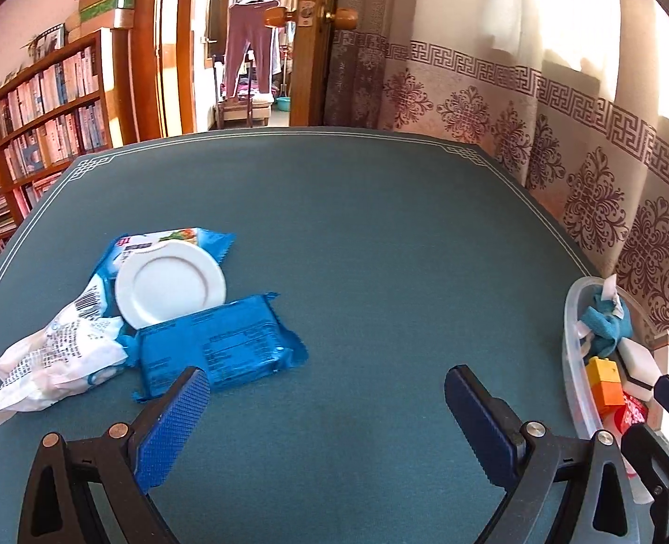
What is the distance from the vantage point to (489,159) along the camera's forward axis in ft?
1.49

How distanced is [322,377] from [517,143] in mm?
478

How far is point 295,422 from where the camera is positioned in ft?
0.43

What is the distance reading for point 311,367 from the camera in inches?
6.12

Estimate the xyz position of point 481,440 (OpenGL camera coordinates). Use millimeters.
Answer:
(48, -53, -72)

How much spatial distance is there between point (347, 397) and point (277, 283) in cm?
9.1

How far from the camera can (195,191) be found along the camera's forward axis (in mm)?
270

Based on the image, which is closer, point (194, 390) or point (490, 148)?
point (194, 390)

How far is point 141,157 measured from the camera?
328 mm

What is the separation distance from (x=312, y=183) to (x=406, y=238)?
0.390 ft

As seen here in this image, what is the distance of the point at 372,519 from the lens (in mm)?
98

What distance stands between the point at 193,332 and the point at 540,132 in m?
0.55

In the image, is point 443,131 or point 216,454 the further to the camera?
point 443,131

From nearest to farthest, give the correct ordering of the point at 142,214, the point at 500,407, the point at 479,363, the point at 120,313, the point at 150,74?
the point at 500,407
the point at 120,313
the point at 479,363
the point at 142,214
the point at 150,74

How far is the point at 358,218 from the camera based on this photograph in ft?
0.86

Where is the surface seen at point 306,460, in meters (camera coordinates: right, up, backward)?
(-0.013, -0.092, -0.118)

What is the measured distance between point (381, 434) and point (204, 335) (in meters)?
0.11

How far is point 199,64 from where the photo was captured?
1848 mm

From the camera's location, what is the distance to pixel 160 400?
7.6cm

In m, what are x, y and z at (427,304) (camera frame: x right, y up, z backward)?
(0.067, -0.023, -0.197)

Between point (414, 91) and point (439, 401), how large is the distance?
1.965 ft

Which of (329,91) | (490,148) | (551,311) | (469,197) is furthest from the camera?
(329,91)

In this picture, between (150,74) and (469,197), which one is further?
(150,74)
